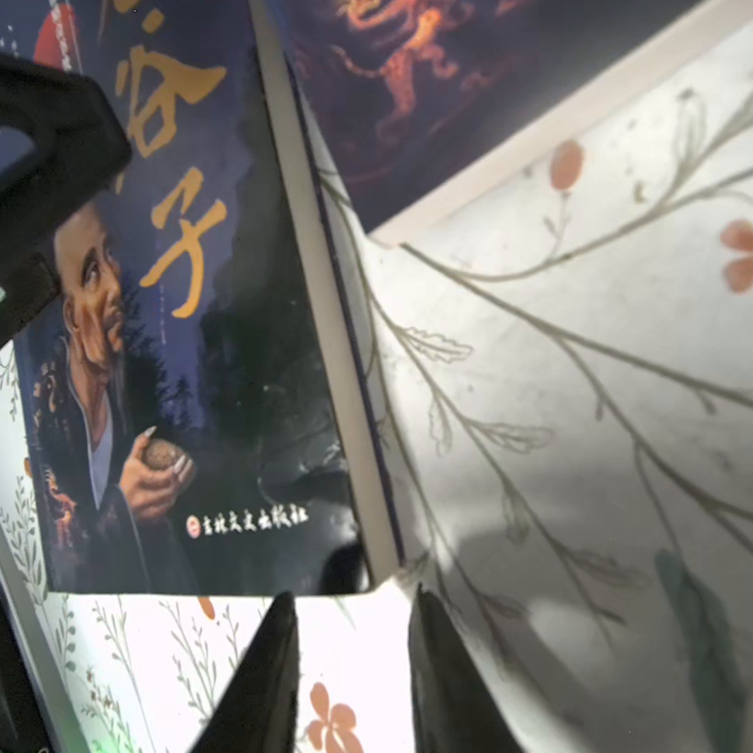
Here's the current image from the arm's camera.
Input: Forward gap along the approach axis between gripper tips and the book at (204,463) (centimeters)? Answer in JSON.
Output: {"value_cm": 2.9}
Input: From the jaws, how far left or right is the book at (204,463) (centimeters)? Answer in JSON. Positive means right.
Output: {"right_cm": -3.9}
